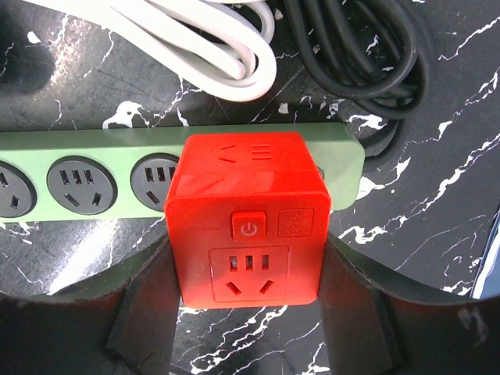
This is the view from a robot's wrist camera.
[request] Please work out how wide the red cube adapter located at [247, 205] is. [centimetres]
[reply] Approx. 5.8 centimeters.
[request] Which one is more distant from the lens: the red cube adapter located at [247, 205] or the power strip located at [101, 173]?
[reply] The power strip.
